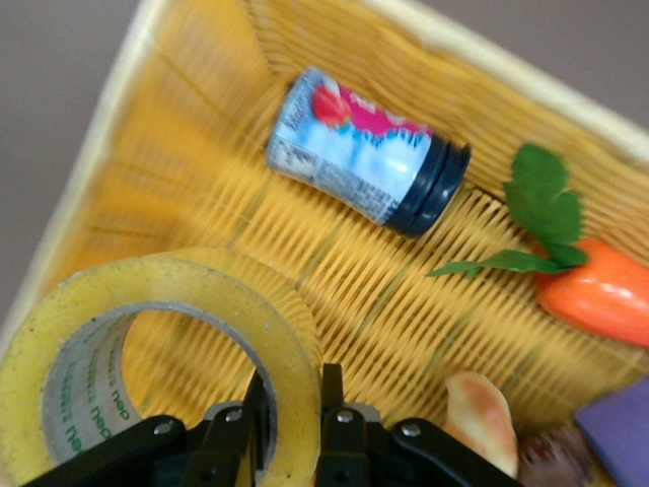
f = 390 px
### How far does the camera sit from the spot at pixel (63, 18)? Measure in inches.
8 inches.

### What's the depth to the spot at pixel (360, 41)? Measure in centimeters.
16 centimeters.

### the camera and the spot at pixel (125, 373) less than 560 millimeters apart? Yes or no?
Yes.

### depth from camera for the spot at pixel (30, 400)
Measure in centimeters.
13 centimeters.

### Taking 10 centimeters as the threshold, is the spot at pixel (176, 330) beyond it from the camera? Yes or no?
Yes.

